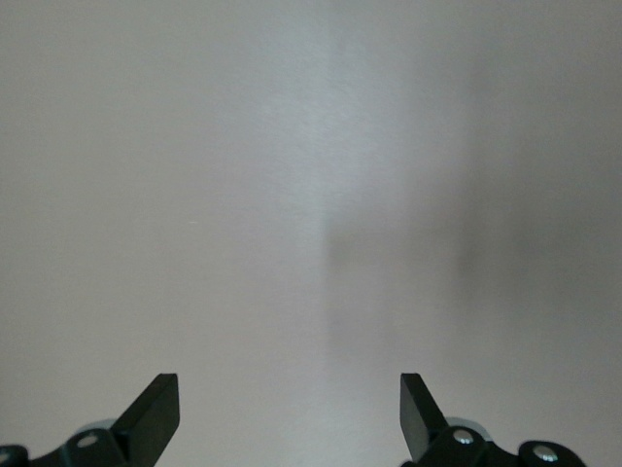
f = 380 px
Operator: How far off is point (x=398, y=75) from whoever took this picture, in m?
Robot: 0.247 m, roughly.
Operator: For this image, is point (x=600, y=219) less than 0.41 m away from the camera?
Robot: yes
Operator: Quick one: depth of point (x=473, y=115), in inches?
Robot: That's 9.5 in.
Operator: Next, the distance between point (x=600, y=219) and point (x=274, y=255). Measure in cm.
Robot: My estimate is 22.1 cm.
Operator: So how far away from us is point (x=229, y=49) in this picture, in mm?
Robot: Its depth is about 267 mm.
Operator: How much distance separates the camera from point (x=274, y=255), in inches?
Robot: 11.5 in, roughly.
